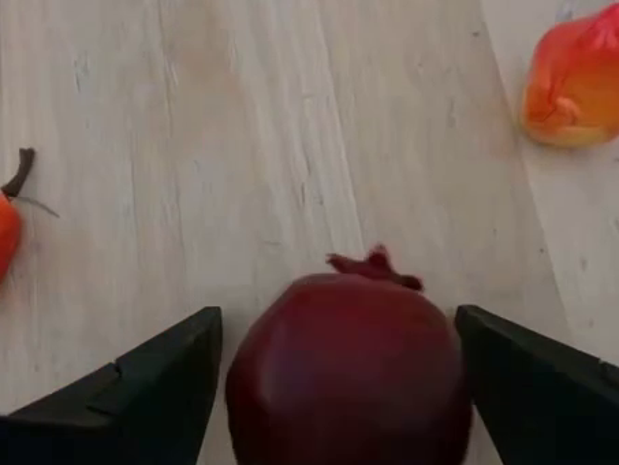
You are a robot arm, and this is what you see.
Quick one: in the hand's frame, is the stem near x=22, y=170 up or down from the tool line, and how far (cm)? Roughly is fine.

up by 3

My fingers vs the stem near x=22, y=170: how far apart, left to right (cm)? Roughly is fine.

left by 8

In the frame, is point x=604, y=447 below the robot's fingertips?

yes

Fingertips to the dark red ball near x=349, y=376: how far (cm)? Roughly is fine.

3

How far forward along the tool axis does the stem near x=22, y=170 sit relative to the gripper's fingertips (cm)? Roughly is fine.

2

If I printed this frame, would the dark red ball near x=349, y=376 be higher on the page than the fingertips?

no

